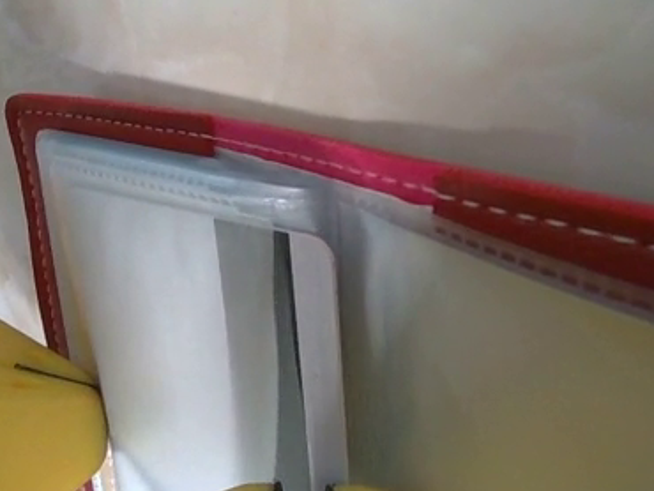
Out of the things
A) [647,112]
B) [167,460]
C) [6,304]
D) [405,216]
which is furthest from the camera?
[6,304]

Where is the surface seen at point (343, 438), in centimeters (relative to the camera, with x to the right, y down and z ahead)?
(0.2, 2.7, 9.6)

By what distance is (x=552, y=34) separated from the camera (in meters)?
0.063

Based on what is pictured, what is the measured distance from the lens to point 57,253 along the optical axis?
139 millimetres

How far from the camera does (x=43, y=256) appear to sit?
0.144m

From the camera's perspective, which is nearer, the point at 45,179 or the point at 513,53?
the point at 513,53

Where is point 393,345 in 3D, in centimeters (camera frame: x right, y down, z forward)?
(0.8, 1.3, 8.8)

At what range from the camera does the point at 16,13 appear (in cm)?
14.5

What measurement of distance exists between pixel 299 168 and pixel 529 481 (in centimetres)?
4.7

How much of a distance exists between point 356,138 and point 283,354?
3.1cm

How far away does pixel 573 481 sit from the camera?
0.074 meters

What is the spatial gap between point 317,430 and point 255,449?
0.056ft

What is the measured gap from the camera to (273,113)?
0.094 metres

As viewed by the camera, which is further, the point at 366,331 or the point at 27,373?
the point at 27,373

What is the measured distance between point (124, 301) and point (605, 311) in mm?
85

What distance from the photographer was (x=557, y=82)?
0.210 feet

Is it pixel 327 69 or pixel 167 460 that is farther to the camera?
pixel 167 460

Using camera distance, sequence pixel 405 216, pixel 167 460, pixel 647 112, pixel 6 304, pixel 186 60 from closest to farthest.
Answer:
pixel 647 112 → pixel 405 216 → pixel 186 60 → pixel 167 460 → pixel 6 304

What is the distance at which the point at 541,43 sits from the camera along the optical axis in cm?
6.4

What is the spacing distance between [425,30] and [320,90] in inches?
0.69

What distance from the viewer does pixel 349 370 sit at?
9.6 cm

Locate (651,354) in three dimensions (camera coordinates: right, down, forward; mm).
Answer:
(30, 10, 64)

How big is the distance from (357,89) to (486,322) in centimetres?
3.0
